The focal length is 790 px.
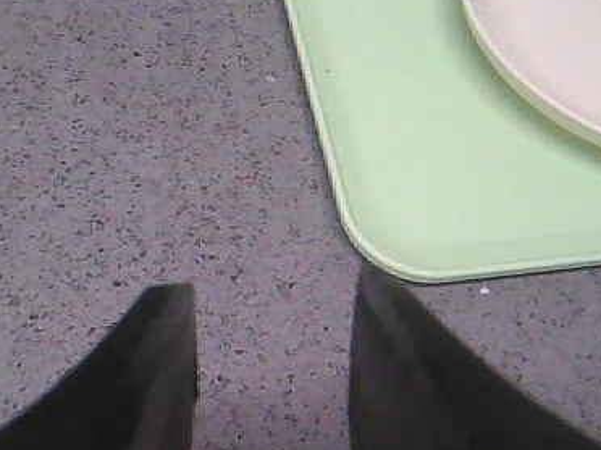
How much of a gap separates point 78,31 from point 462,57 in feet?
0.61

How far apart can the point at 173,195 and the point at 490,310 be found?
0.441 ft

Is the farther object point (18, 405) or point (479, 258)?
point (479, 258)

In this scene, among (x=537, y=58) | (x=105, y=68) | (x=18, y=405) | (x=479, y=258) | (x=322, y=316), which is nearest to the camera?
(x=18, y=405)

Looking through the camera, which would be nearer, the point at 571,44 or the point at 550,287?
the point at 550,287

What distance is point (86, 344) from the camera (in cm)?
28.8

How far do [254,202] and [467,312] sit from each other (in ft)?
0.31

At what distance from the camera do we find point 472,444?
0.246 feet

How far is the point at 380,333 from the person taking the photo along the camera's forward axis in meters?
0.11

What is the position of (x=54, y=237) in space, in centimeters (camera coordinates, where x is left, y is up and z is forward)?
(9.6, -0.5, 30.7)

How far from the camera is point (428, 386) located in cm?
8.8

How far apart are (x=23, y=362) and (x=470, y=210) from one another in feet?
0.61

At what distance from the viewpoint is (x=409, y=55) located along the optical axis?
38.2 centimetres

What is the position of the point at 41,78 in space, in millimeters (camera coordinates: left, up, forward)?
(116, 65, 346)

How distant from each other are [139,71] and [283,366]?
152mm

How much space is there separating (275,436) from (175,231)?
88 mm

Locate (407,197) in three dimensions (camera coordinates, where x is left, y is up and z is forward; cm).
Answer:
(-4.6, 1.2, 33.9)

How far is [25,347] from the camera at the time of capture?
0.28 meters

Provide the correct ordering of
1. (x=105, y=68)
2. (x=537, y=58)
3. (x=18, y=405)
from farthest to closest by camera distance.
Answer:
(x=537, y=58), (x=105, y=68), (x=18, y=405)

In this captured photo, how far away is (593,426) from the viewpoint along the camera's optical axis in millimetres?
301

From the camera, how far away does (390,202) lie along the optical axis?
337 millimetres

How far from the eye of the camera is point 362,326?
0.12m

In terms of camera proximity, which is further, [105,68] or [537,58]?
[537,58]
